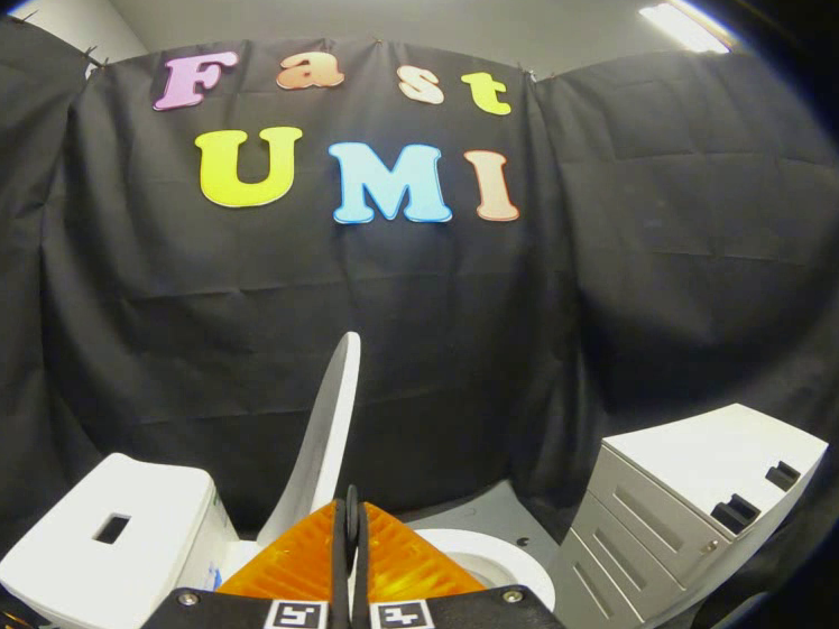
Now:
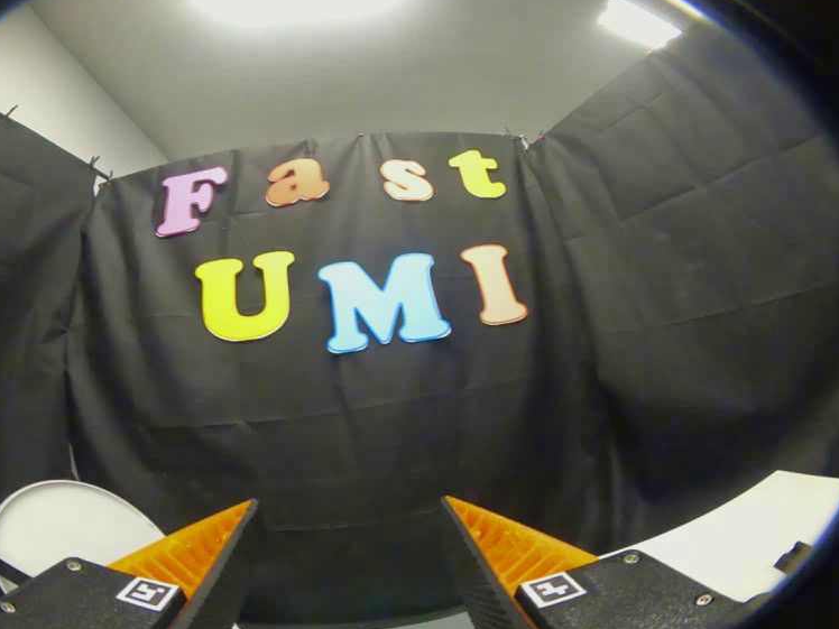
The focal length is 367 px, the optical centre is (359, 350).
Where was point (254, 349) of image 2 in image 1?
[252, 216]
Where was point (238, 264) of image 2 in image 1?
[242, 135]
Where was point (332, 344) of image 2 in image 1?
[338, 214]
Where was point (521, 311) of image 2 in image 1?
[513, 212]
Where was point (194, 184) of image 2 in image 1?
[201, 65]
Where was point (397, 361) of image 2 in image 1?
[400, 238]
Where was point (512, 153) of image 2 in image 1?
[520, 83]
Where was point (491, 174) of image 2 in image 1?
[499, 95]
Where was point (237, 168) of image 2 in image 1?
[248, 55]
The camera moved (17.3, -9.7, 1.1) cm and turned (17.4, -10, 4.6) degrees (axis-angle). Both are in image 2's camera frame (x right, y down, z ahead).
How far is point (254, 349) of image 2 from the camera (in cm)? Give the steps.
In image 1: (252, 216)
Lens distortion: too large to triangulate
Depth by eye ≈ 106.4 cm
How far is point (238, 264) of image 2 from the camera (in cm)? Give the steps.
In image 1: (242, 135)
Lens distortion: too large to triangulate
Depth by eye ≈ 114.7 cm
